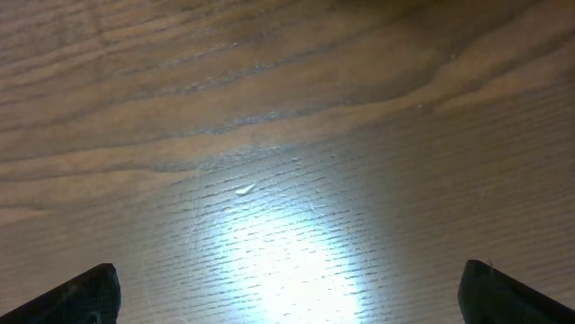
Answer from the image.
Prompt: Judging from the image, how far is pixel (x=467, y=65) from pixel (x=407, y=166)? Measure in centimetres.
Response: I'd say 6.5 centimetres.

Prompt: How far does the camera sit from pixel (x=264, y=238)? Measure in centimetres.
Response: I'd estimate 22.1 centimetres.

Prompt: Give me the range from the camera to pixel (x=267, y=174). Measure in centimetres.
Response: Pixel (x=267, y=174) sits about 21.0 centimetres away.

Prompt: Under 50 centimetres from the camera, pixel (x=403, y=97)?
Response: Yes

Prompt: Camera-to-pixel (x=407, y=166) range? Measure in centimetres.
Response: Around 20.6 centimetres.

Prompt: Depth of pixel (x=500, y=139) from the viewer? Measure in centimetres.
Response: That's 20.0 centimetres.

